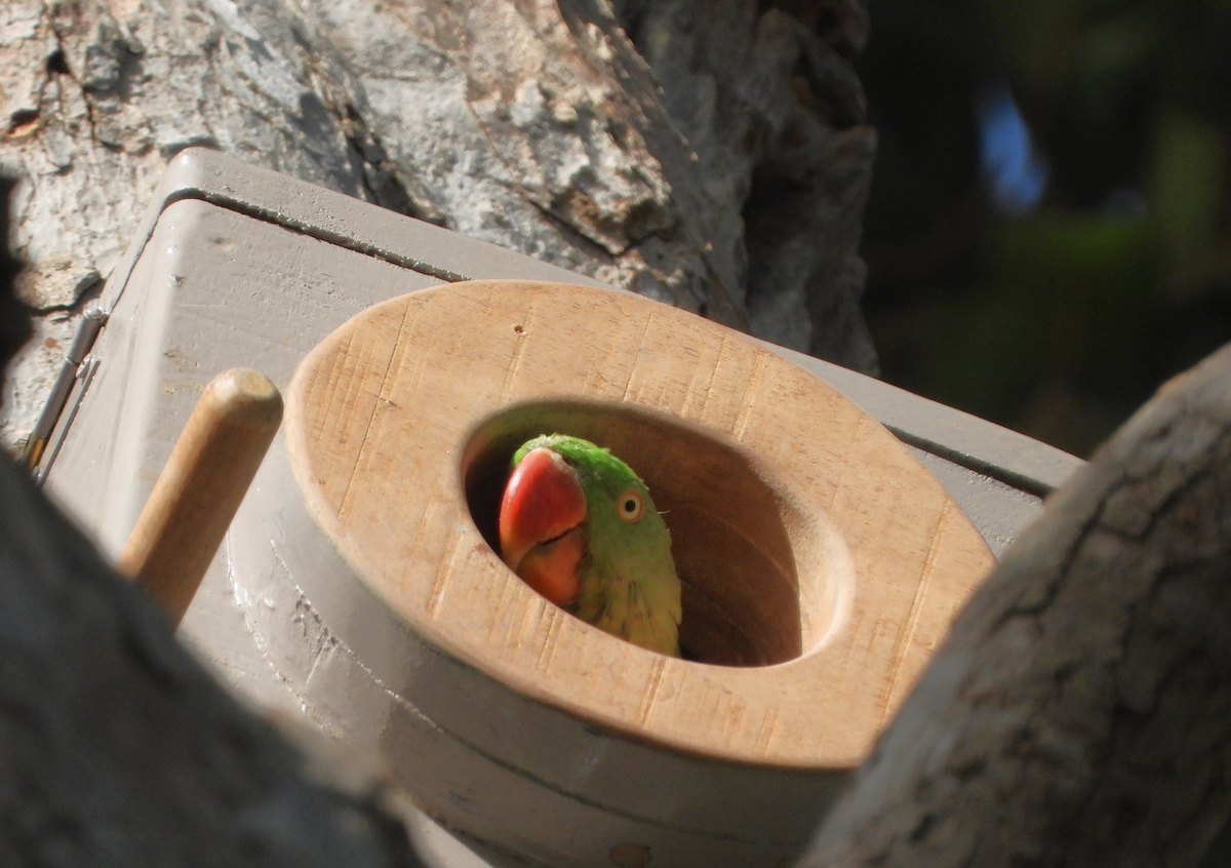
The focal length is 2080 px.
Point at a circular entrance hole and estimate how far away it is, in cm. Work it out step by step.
Pixel: (701, 516)
Edge pixels: (505, 408), (833, 616)
Apparent size = √((833 - 505)² + (616 - 408)²) = 388 px
Actual size ≈ 9.5 cm
Distance from the camera = focal length · actual size / apparent size = 2080 · 9.5 / 388 = 50.9 cm
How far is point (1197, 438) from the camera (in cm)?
34.4
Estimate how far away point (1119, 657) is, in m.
0.338
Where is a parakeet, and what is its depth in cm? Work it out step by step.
Pixel: (591, 540)
Edge pixels: (519, 448), (677, 655)
Apparent size = √((677 - 519)² + (655 - 448)²) = 260 px
Actual size ≈ 6.4 cm
Distance from the camera = focal length · actual size / apparent size = 2080 · 6.4 / 260 = 51.2 cm
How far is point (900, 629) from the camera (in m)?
0.457
